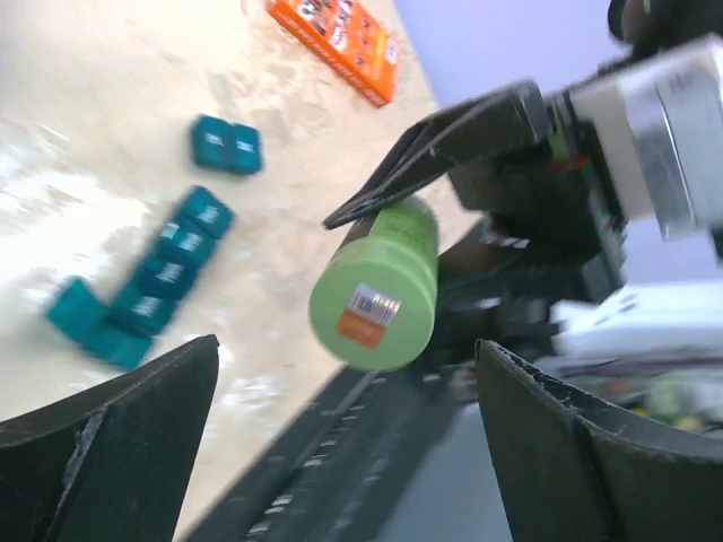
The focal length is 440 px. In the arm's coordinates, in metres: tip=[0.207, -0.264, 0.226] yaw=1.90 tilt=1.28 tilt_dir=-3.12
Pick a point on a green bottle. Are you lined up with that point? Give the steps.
Green bottle: pixel (373, 304)
Where the gripper would land if lowered vertically: (116, 378)
Offset right in the picture ≈ 0.016 m
Offset up in the picture ≈ 0.018 m
Picture right, in the arm's axes = (cos(yaw), sin(yaw)) = (cos(1.90), sin(1.90)) = (-0.323, 0.946)
Picture up, in the arm's axes = (-sin(yaw), cos(yaw)) = (-0.946, -0.323)
Move = offset right × picture right + offset up × picture up = 0.016 × (-0.323, 0.946) + 0.018 × (-0.946, -0.323) = (-0.022, 0.009) m
Goal = tip + move = (0.207, -0.264) + (-0.022, 0.009) = (0.185, -0.255) m
Distance to move = √((-0.022)² + 0.009²) = 0.024 m
Lined up (within 0.02 m)? 0.024 ≥ 0.02, so no
